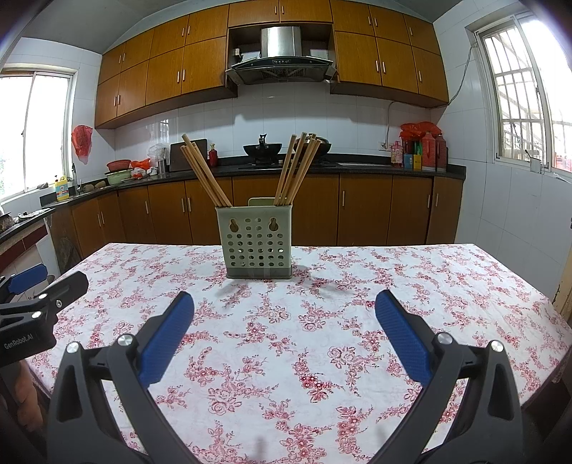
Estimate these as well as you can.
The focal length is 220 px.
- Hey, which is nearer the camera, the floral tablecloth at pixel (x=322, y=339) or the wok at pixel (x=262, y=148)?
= floral tablecloth
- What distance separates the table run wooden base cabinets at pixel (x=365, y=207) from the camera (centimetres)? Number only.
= 153.6
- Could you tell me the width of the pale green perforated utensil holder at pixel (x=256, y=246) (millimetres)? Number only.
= 127
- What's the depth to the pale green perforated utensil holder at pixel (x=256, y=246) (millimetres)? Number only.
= 391
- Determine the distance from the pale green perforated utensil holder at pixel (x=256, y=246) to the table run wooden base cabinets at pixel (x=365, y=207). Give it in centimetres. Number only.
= 132.8
